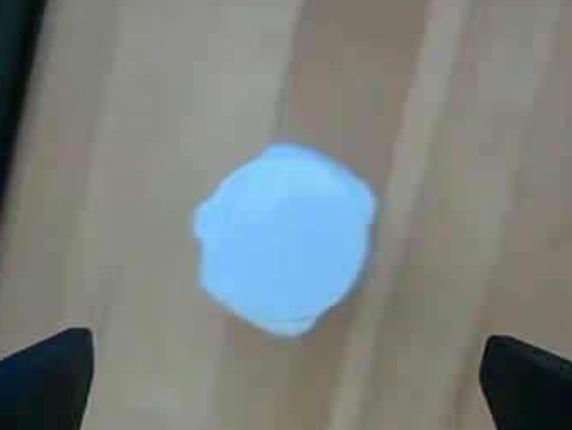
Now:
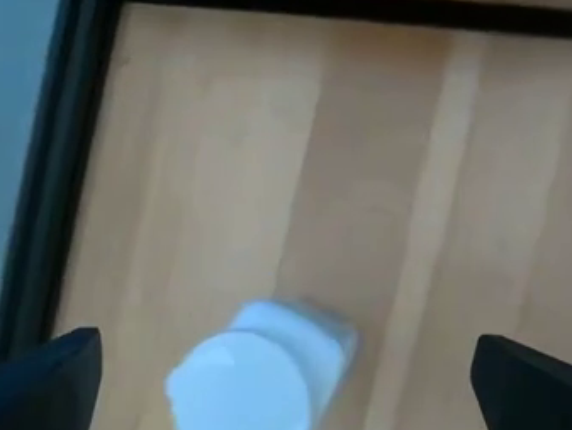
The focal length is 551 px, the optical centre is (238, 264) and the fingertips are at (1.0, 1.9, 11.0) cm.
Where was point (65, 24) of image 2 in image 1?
out of view
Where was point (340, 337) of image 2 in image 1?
[365, 182]
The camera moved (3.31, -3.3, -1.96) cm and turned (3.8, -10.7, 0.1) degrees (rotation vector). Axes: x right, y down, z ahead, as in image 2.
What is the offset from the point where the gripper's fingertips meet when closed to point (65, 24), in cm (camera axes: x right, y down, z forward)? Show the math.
Same point in image 1: out of view, so can't triangulate
Estimated depth ≈ 23.8 cm
Right of the camera = (x − centre x) × depth / focal length = (65 − 238) × 23.8 / 551 = -7.5 cm
Down from the camera = (y − centre y) × depth / focal length = (24 − 264) × 23.8 / 551 = -10.4 cm
Offset = (right, down, depth) − fingertips = (-7.5, -10.4, 23.8) − (1.0, 1.9, 11.0) = (-8.5, -12.3, 12.8) cm
Is that point where the fingertips would close? no
